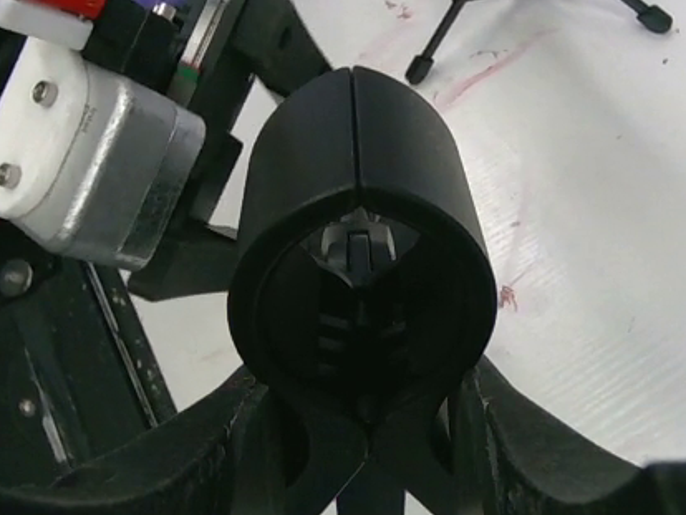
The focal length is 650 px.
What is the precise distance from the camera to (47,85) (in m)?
0.149

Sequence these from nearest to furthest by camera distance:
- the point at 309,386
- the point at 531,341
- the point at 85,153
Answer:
1. the point at 309,386
2. the point at 85,153
3. the point at 531,341

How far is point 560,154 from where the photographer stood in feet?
1.395

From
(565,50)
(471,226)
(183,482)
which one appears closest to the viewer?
(183,482)

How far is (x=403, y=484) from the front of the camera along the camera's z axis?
13.4cm

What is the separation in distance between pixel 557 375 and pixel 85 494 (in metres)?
0.365

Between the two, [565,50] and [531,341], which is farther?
[565,50]

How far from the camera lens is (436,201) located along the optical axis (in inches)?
3.63

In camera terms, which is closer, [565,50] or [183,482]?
[183,482]

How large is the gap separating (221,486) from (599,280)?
36.4cm

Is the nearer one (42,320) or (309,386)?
(309,386)

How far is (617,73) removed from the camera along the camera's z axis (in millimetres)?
428

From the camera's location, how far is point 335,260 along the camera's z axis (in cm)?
12.6

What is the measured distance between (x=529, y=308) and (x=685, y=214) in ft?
0.376

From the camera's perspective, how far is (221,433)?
3.59 inches

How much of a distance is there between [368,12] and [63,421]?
1.238ft

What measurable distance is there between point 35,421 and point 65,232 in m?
0.400

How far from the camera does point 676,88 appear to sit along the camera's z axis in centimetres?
41.3

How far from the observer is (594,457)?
7.7cm

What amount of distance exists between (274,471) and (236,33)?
138mm

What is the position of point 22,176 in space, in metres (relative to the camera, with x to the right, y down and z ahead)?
(-0.070, -0.018, 0.148)

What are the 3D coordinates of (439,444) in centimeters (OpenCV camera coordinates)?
(2.0, 3.9, 13.2)

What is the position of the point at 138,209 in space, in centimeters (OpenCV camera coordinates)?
(-4.8, -1.1, 15.8)
